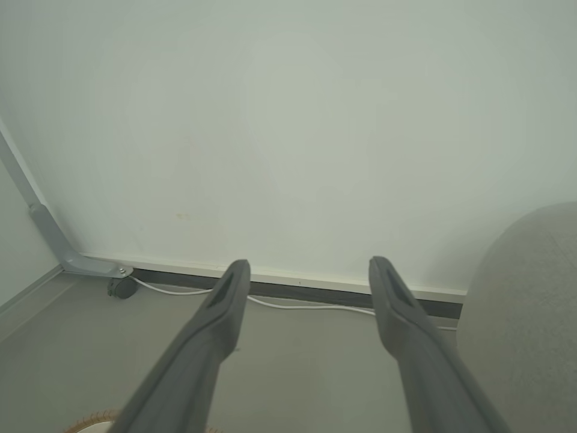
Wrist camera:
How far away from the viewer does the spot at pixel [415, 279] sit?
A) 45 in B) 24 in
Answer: B
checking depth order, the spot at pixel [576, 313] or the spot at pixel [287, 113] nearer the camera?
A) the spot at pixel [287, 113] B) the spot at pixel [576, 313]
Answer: B
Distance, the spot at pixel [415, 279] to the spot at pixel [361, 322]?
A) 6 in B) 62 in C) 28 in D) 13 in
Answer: A
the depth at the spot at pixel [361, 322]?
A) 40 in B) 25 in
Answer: B
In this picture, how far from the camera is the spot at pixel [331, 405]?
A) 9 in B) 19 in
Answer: B
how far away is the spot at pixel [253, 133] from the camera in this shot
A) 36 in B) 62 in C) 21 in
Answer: C
